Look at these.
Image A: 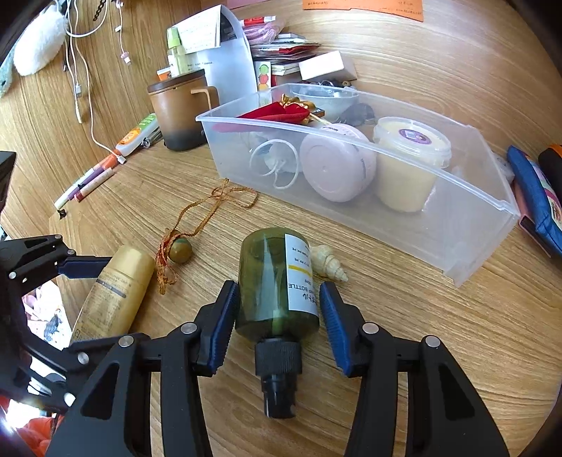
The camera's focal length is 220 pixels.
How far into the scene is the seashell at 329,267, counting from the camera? ~13 cm
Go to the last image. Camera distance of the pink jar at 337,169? ~13 cm
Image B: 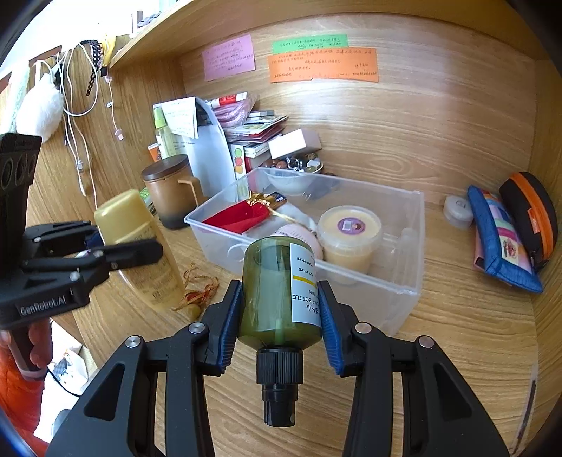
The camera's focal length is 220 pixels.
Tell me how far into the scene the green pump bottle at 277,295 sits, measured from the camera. ~9 cm
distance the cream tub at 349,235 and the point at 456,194 ~29 cm
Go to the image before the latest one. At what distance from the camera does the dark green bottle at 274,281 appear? ~10 cm
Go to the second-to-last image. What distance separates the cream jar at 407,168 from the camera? ~10 cm
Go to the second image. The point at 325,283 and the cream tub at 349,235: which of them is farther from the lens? the cream tub at 349,235
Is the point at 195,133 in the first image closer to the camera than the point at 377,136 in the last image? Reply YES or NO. YES
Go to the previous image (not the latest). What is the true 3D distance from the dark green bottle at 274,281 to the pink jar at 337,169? ~8 cm
